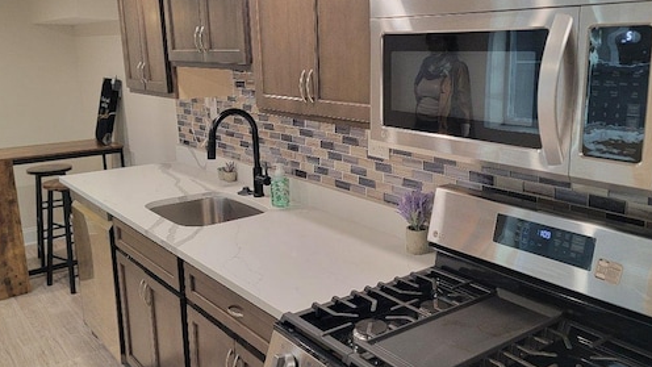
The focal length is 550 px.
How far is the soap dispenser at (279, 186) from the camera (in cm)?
235.0
